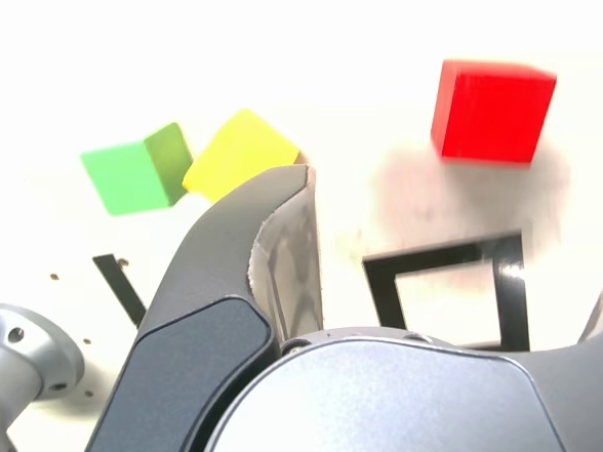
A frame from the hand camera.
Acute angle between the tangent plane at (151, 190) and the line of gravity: 88 degrees
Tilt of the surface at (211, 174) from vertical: 87 degrees
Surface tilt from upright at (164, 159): 2 degrees
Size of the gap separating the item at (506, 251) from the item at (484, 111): 7.0 cm
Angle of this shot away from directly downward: 31 degrees
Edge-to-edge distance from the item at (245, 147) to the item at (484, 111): 6.9 cm
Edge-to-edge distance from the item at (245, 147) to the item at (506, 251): 8.6 cm
